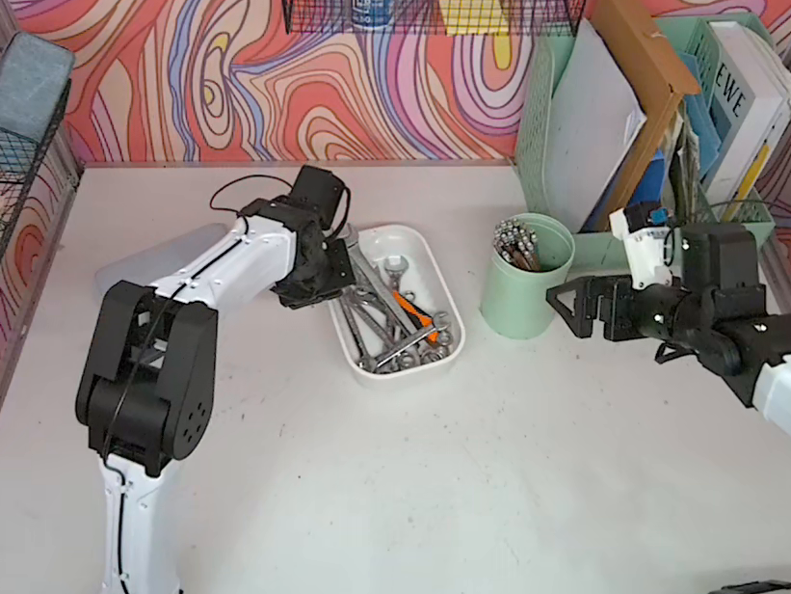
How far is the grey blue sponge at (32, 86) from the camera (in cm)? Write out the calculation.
Endpoints: (13, 131), (50, 41)
Real size: about 11.3 cm
Size in pixels = sqrt((50 - 13)^2 + (131 - 41)^2) = 97 px
Focal length: about 710 px
Distance = focal length * real size / size in pixels = 710 * 11.3 / 97 = 82.7 cm
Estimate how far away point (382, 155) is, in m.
1.261
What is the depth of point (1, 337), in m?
1.056
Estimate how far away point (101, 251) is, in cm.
111.6
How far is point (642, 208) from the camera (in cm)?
74.7
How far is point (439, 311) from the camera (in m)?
0.995
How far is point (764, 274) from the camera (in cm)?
108.8
